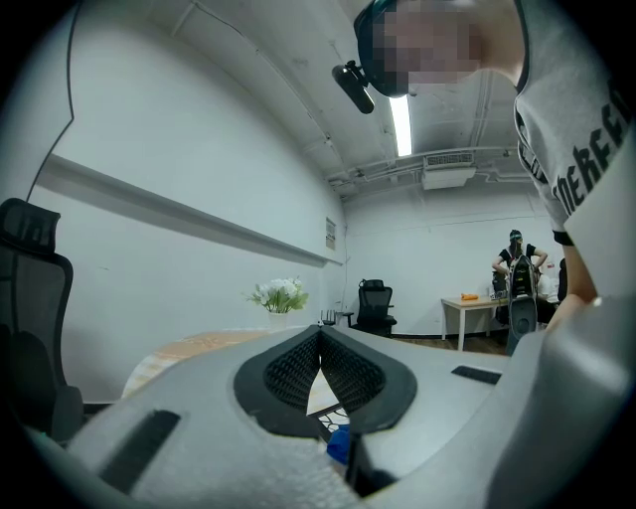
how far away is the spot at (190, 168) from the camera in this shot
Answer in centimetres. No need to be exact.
78 cm
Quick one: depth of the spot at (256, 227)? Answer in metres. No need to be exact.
1.32 m
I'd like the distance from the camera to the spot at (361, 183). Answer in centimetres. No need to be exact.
302 cm
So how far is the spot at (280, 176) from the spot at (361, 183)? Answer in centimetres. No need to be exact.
206 cm
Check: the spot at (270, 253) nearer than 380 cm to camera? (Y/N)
Y
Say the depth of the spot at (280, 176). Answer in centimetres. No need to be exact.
162 cm
